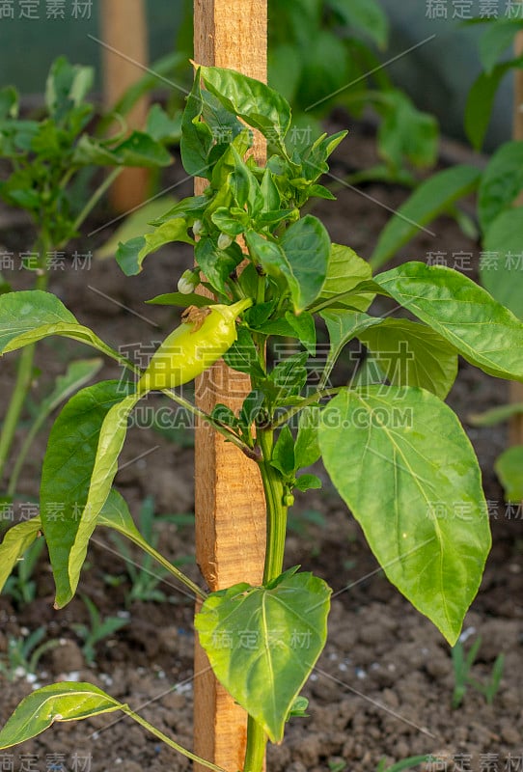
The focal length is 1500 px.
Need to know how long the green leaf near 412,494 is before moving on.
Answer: 4.7 inches
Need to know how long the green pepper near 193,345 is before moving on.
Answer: 2.6 inches
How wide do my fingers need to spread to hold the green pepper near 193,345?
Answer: 0.9 inches
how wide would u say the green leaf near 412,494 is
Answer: 2.3 inches
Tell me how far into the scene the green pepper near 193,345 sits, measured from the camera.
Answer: 26.5 inches
